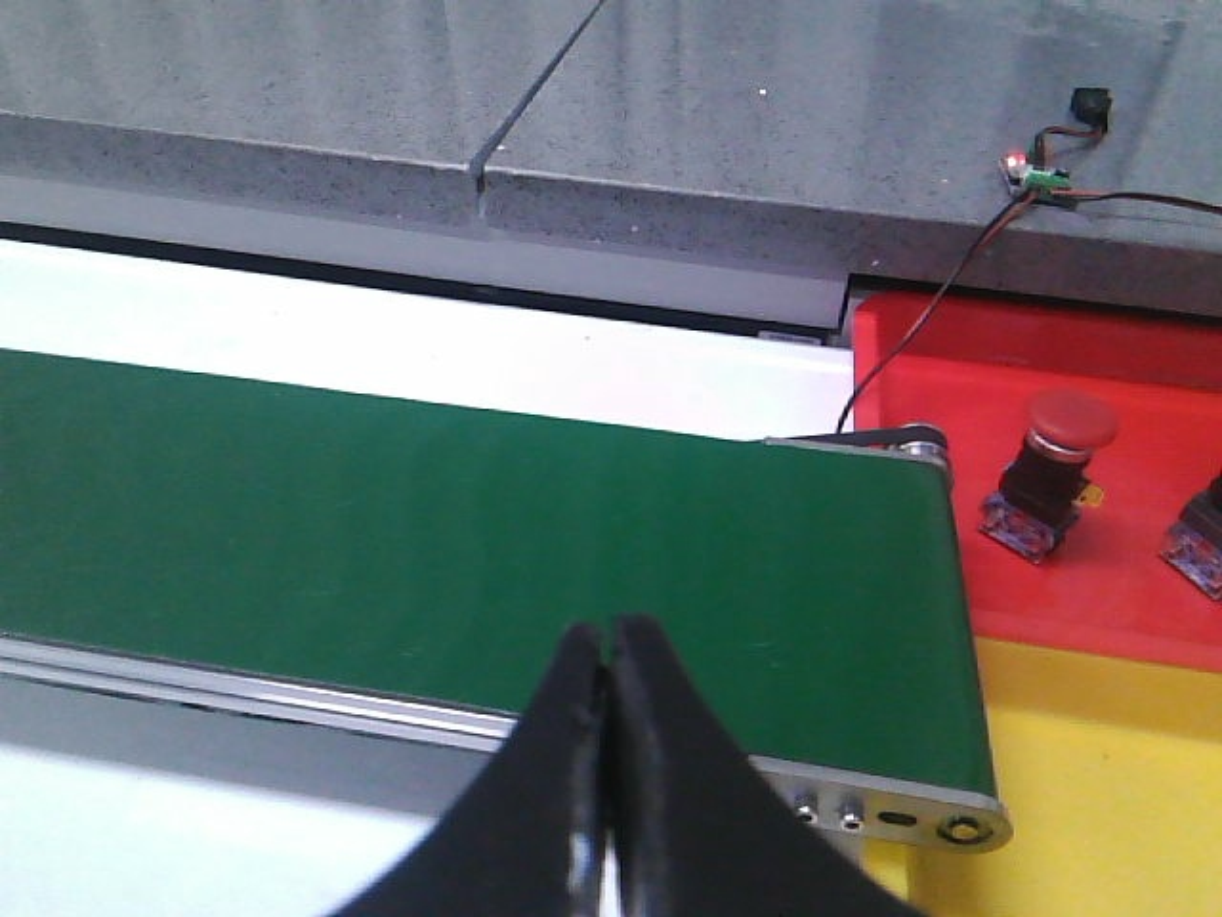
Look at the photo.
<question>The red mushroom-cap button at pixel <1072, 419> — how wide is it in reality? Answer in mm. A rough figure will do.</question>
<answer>36 mm</answer>
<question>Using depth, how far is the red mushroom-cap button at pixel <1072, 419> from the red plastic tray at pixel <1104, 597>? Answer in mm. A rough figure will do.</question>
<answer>88 mm</answer>
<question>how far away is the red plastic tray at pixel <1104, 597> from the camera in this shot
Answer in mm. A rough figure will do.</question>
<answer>430 mm</answer>
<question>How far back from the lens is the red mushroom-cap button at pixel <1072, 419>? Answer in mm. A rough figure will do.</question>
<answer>406 mm</answer>
